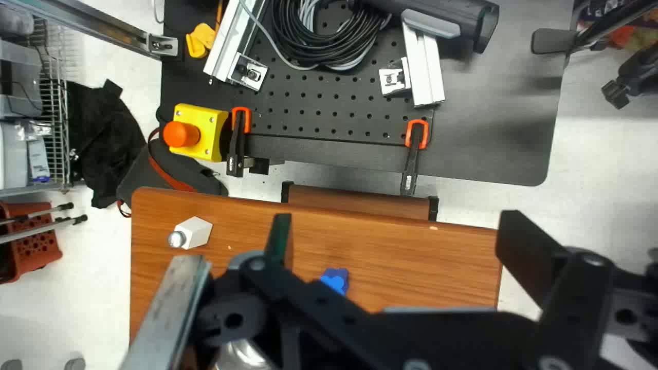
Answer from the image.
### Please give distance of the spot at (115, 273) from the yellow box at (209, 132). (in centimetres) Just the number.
136.1

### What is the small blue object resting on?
It is resting on the brown wooden surface.

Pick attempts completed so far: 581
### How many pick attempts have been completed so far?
So far, 581 pick attempts have been completed.

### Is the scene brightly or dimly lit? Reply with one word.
Brightly

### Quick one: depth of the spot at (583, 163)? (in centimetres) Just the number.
110.0

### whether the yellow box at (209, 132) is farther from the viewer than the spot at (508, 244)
Yes.

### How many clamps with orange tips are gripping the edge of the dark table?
There are two of them.

